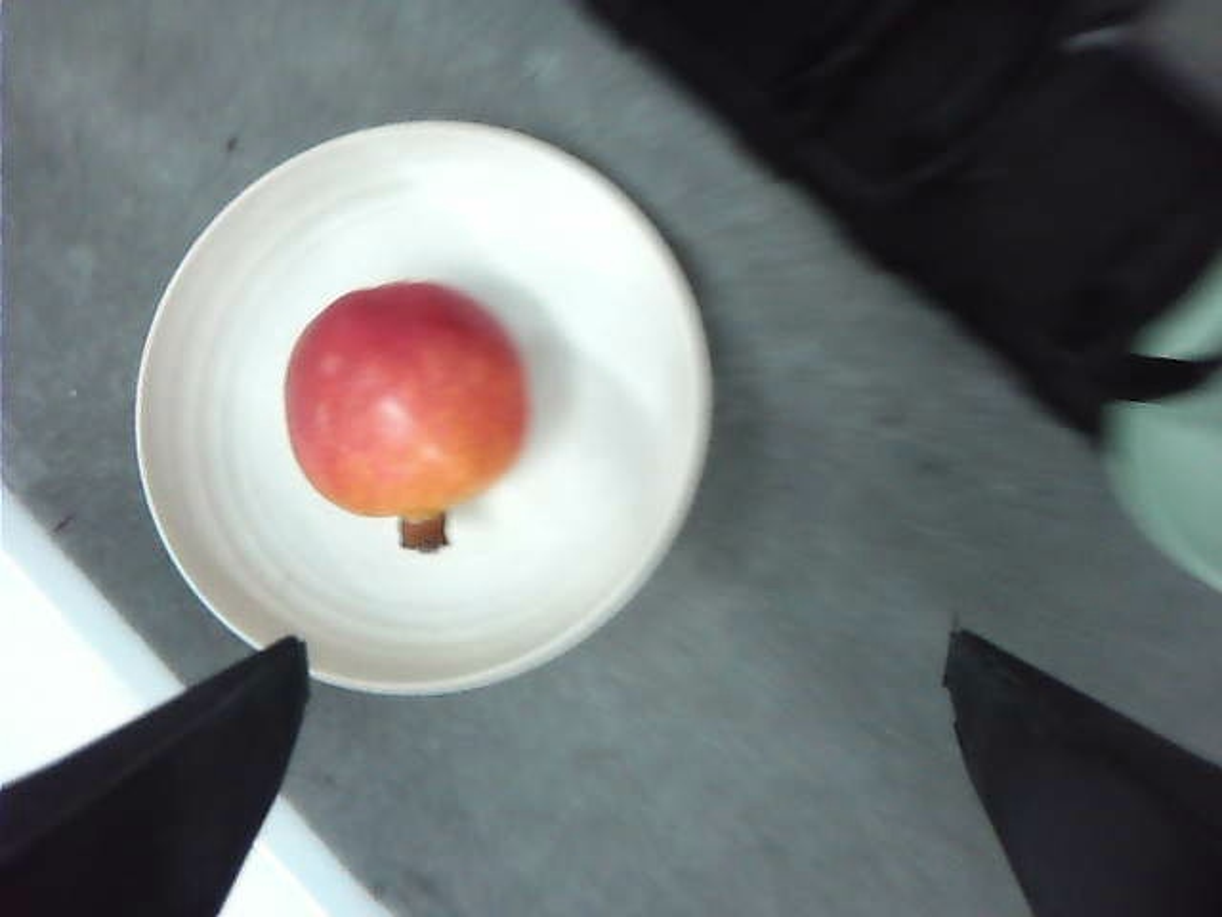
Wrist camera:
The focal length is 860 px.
Input: To centre the fruit located at x=405, y=383, which direction would be productive to pan, right or left?
Output: left
Input: If the fruit located at x=405, y=383 were laid flat and centered on top of the plate located at x=478, y=209, would it overhang the edges?
Output: no
